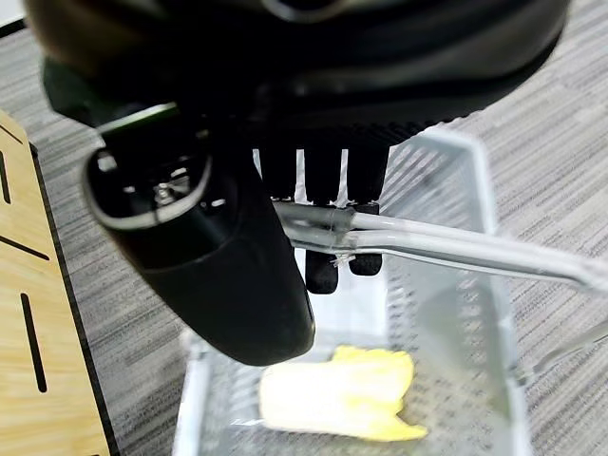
Q: What's the range from the camera to the spot at pixel x=462, y=146?
A. 30.3 centimetres
B. 15.6 centimetres
A: A
Q: What's the range from the camera to the spot at pixel x=211, y=296?
A. 9.7 centimetres
B. 3.9 centimetres
C. 6.2 centimetres
D. 2.5 centimetres
A: C
Q: What's the range from the camera to the spot at pixel x=524, y=28?
A. 7.9 centimetres
B. 4.3 centimetres
C. 2.3 centimetres
D. 14.6 centimetres
A: B
Q: What's the range from the camera to the spot at pixel x=298, y=349?
A. 4.3 centimetres
B. 8.5 centimetres
A: B
Q: What's the range from the camera to the spot at pixel x=595, y=239?
A. 68.9 centimetres
B. 40.6 centimetres
A: A
